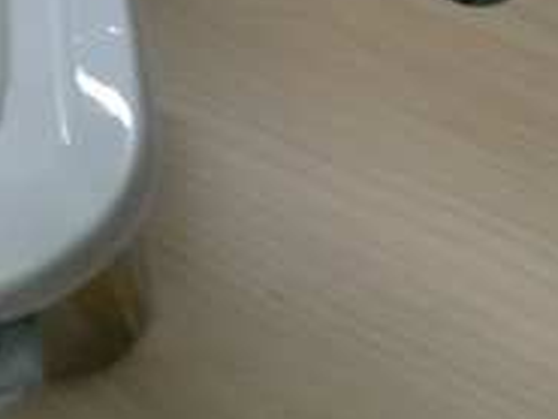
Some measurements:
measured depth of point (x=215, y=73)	0.327 m.
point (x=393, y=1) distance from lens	0.351 m.
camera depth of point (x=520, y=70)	0.327 m.
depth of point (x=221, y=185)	0.295 m.
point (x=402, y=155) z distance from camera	0.302 m.
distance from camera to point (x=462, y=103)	0.316 m.
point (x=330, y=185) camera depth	0.295 m.
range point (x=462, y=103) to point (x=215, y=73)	0.122 m.
